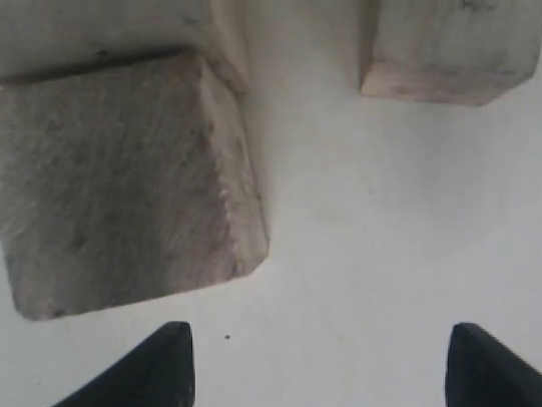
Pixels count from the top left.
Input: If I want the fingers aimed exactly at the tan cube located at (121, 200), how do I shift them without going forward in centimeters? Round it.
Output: 4 cm to the left, 4 cm up
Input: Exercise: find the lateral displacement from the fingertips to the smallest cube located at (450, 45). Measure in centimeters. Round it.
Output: 3 cm to the right
